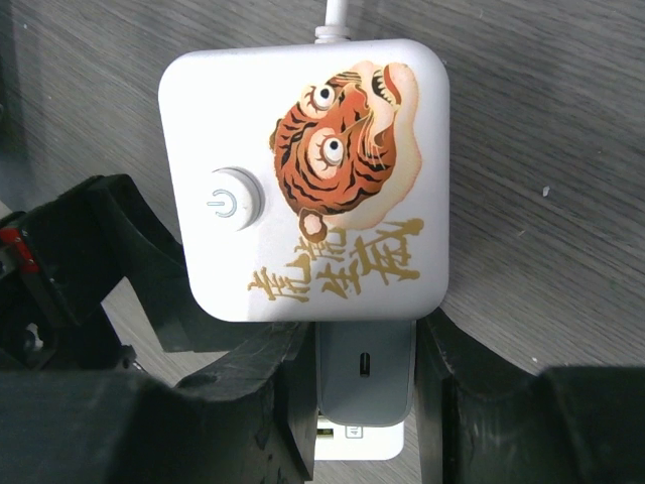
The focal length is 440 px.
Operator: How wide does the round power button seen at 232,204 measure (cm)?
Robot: 1.2 cm
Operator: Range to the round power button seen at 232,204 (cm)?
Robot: 8.6 cm
